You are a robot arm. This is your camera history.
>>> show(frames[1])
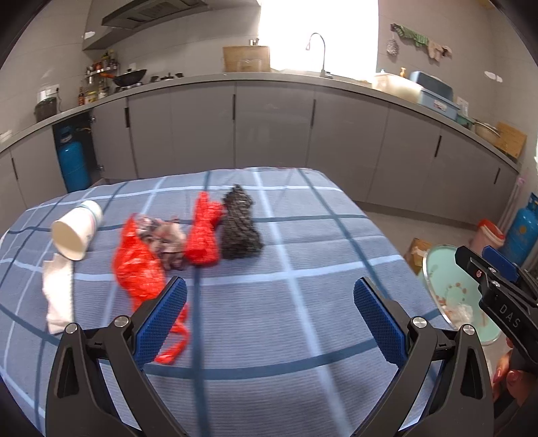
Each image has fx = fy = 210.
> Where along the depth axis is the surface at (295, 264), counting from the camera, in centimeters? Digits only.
24.2
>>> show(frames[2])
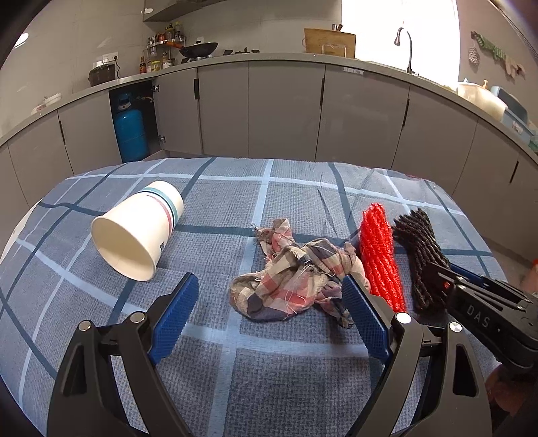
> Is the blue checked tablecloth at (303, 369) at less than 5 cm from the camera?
no
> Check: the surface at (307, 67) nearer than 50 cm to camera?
no
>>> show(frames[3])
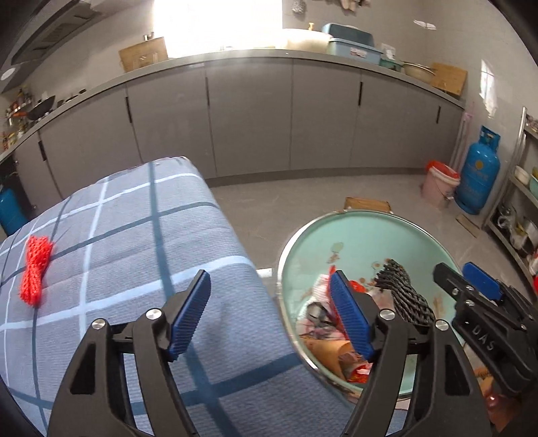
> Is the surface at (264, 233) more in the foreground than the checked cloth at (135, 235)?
no
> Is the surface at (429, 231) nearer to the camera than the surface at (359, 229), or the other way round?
surface at (359, 229)
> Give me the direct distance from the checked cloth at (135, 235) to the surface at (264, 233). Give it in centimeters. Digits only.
74.9
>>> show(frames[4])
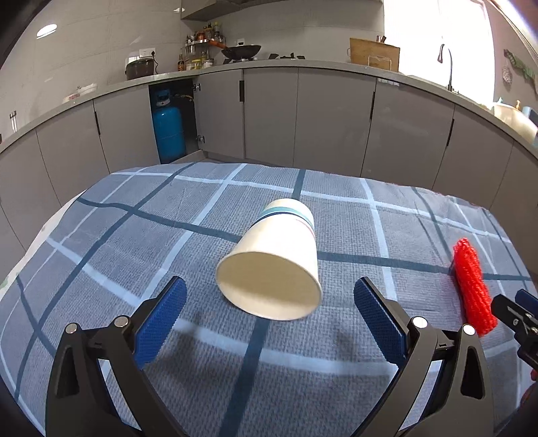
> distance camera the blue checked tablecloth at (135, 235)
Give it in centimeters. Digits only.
20.7
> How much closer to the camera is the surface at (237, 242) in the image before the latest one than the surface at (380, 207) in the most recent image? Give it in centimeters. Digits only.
3.4
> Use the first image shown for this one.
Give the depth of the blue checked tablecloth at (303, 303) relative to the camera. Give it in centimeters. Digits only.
20.0
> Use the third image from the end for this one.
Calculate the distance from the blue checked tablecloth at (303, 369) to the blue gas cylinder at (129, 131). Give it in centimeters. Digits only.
174.9
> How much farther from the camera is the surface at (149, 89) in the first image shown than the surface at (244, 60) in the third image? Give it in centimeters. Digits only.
19.8
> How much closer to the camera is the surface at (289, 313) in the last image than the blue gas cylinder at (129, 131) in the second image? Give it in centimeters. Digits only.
108.0
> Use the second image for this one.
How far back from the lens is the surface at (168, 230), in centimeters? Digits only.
17.1
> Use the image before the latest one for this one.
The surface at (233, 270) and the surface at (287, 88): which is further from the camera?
surface at (287, 88)
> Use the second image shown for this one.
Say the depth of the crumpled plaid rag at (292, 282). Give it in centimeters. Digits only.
13.6
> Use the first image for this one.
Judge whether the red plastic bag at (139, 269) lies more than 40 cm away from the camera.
no
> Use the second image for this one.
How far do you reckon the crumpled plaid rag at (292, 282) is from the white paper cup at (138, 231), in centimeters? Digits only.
11.7
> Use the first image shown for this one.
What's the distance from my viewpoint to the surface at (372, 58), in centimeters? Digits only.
109.6
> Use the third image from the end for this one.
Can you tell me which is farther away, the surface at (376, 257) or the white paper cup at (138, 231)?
surface at (376, 257)
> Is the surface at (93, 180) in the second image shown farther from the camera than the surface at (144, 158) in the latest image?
no
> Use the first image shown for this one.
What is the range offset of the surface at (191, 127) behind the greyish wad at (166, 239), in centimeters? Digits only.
87.8
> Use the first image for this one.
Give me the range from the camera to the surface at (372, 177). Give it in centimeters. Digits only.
113.2
